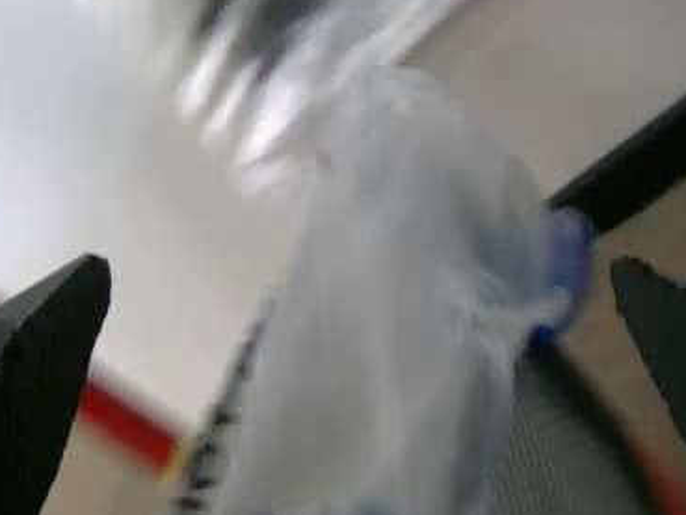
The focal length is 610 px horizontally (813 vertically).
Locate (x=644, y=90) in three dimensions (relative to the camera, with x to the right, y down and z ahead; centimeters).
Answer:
(21.7, -9.1, 45.3)

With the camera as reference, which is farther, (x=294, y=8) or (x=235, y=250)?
(x=235, y=250)

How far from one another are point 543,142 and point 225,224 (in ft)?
1.146

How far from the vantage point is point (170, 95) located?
0.580 metres

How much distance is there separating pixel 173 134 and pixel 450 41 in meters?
0.297

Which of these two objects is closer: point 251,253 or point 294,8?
point 294,8

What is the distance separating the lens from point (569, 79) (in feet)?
1.516

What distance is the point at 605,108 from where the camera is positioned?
0.471 meters

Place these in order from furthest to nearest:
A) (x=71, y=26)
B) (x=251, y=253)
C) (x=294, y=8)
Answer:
1. (x=251, y=253)
2. (x=71, y=26)
3. (x=294, y=8)

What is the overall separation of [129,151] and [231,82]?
0.208 meters

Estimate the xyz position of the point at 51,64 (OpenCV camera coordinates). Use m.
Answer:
(-0.300, -0.149, 0.597)

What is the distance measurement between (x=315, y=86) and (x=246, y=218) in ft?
0.710

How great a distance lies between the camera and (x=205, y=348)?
34.76 inches

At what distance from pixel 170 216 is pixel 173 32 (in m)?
0.250

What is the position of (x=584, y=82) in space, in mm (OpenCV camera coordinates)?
(178, -97, 460)

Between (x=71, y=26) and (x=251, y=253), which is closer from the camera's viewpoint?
(x=71, y=26)

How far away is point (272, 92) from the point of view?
19.51 inches

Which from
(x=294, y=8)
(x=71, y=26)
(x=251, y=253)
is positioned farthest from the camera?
(x=251, y=253)

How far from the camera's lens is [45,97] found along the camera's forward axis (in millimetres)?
633

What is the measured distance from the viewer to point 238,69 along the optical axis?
19.34 inches

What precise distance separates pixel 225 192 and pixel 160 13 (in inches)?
7.71

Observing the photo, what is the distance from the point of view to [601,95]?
0.464 meters

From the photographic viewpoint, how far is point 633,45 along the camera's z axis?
17.05 inches
